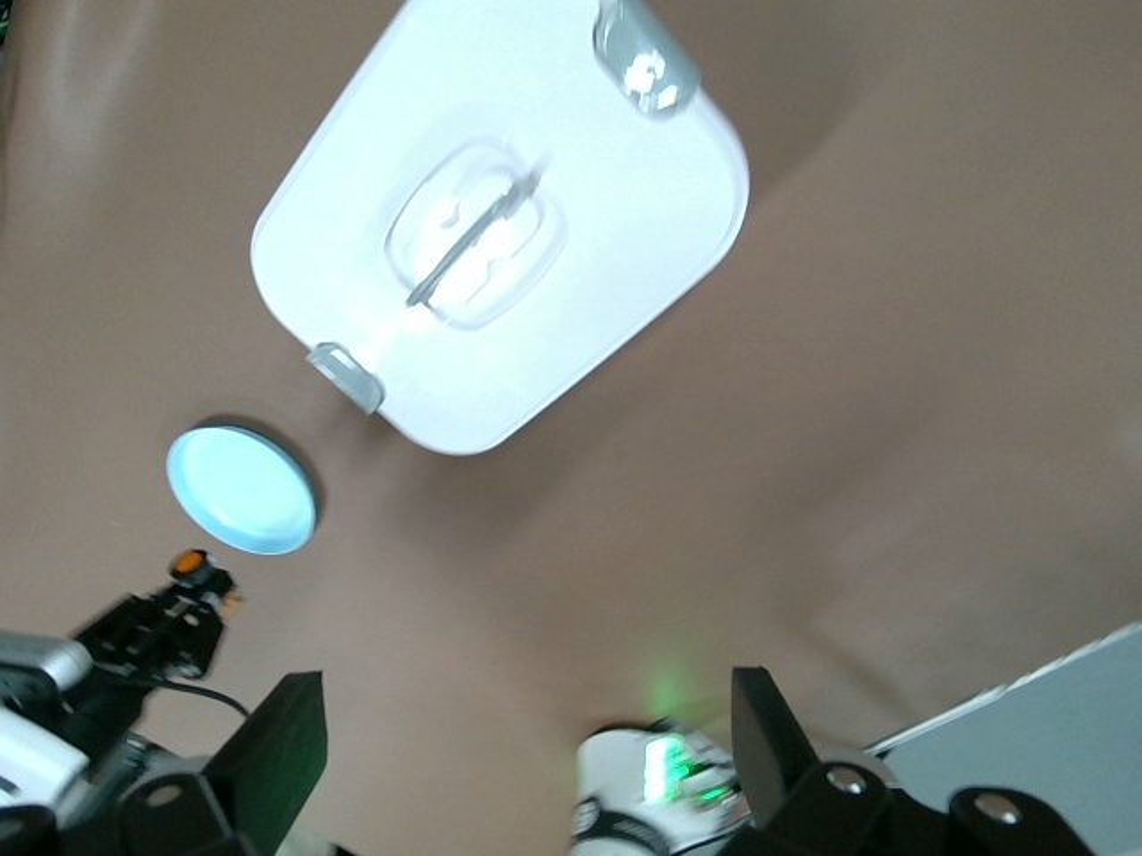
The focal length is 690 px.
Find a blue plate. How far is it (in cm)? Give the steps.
Pixel: (241, 487)
Endpoints: (176, 438), (309, 538)
Size in the image = sqrt((309 - 176)^2 + (538 - 438)^2) = 166 px
Physical size: about 19.2 cm
Distance from the camera = focal length * physical size / size in the image = 690 * 19.2 / 166 = 79.8 cm
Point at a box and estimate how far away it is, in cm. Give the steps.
Pixel: (625, 198)
Endpoints: (368, 55), (617, 349)
Size in the image = sqrt((617 - 368)^2 + (349 - 55)^2) = 385 px
Physical size: about 24.0 cm
Distance from the camera = focal length * physical size / size in the image = 690 * 24.0 / 385 = 43.0 cm
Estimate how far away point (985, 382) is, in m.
0.603
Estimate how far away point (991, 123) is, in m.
0.503
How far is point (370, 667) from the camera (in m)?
0.977
